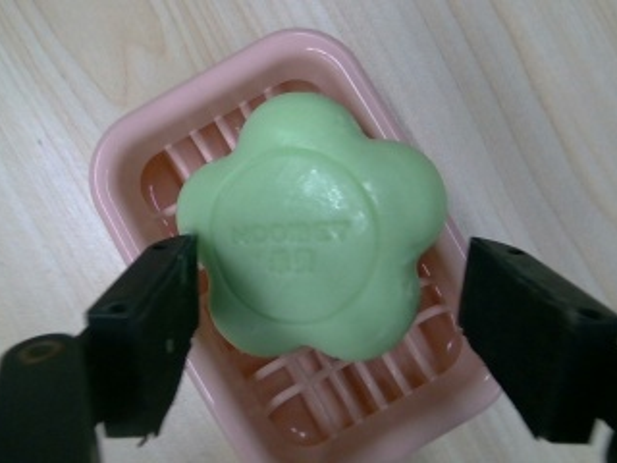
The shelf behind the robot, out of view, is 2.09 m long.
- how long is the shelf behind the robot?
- 2.09 m long
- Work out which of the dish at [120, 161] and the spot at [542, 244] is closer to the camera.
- The dish at [120, 161].
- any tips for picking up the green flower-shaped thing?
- Grip the sides gently, may be slippery
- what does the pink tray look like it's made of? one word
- Plastic
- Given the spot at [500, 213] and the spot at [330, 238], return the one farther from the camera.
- The spot at [500, 213].
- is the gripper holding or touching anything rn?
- The left finger looks to be at or near the edge of the green flower-shaped piece, but the jaws haven't closed on it.
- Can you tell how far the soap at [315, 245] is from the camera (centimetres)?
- 9.8 centimetres.
